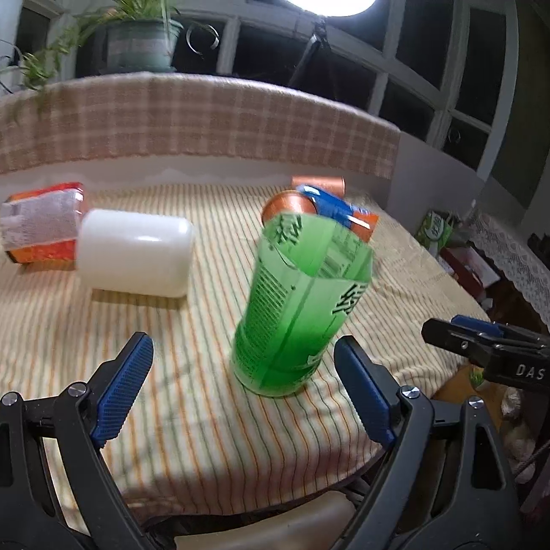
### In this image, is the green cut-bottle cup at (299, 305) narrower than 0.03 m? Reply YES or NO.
NO.

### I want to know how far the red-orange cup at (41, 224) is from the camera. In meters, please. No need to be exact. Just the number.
0.20

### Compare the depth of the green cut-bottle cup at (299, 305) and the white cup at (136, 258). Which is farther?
white cup

